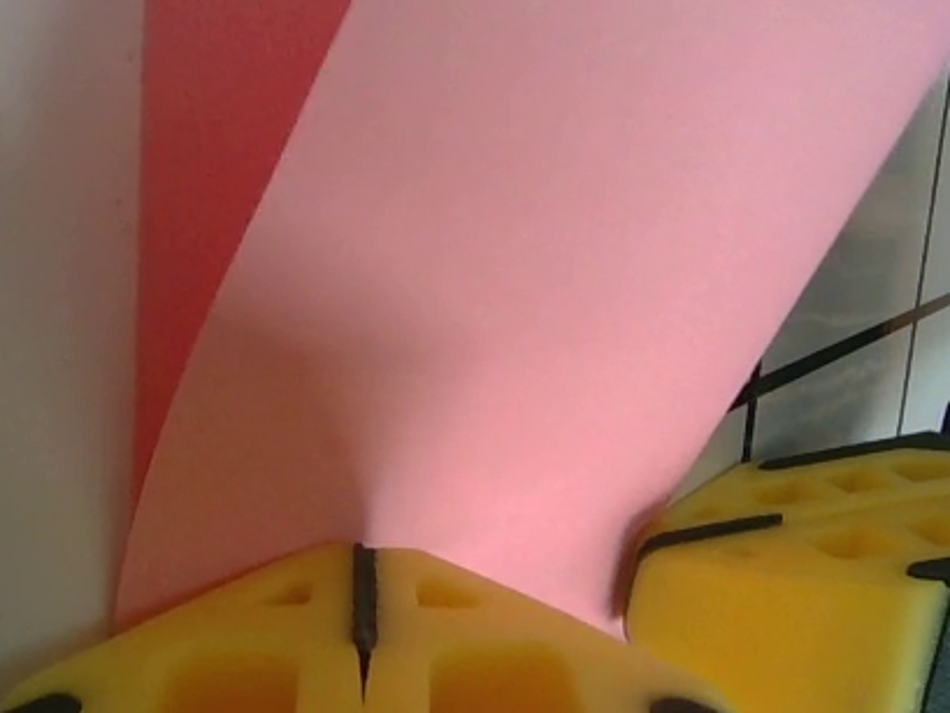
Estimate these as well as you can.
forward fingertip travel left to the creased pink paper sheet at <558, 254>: 0.020 m
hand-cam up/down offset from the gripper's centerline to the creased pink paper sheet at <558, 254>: 0.029 m up
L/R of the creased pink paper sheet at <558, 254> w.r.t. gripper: right
